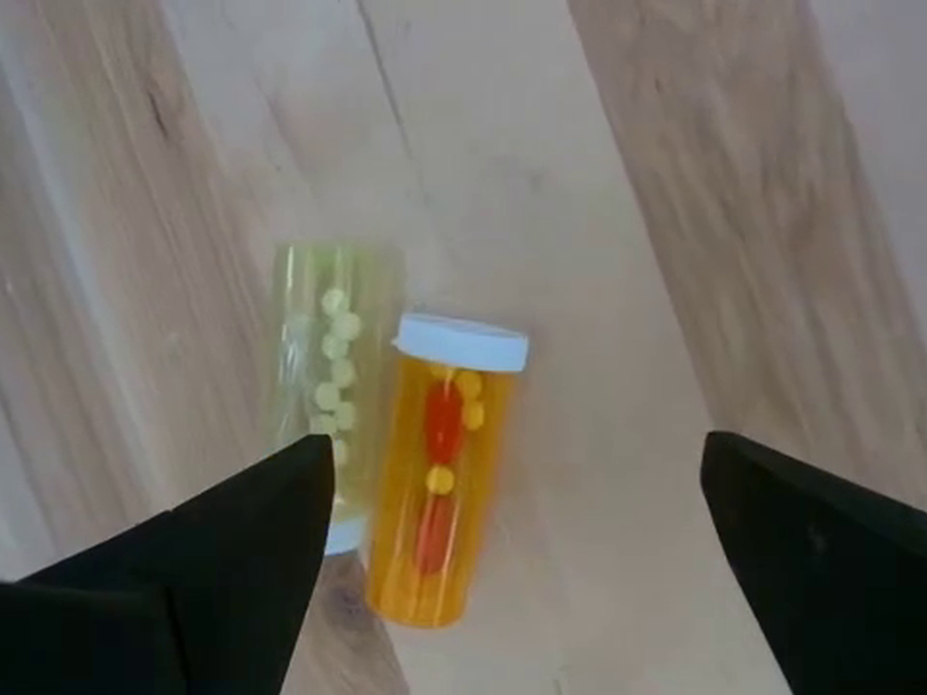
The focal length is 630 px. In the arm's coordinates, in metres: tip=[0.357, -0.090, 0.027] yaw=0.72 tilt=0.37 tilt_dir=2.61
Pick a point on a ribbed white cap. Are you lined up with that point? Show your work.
Ribbed white cap: at (460, 344)
Where the gripper would land: (531, 438)
Gap right in the picture ≈ -0.013 m
Gap up in the picture ≈ 0.020 m
Picture right, in the arm's axes = (cos(yaw), sin(yaw)) = (cos(0.72), sin(0.72)) = (0.752, 0.659)
Picture up, in the arm's axes = (-sin(yaw), cos(yaw)) = (-0.659, 0.752)
Move = gap right × picture right + gap up × picture up = -0.013 × (0.752, 0.659) + 0.020 × (-0.659, 0.752) = (-0.023, 0.006) m
Target = tip + move = (0.357, -0.090) + (-0.023, 0.006) = (0.334, -0.084) m
Length of the move = √((-0.023)² + 0.006²) = 0.024 m
Lined up (within 0.02 m)? 0.024 ≥ 0.02, so no
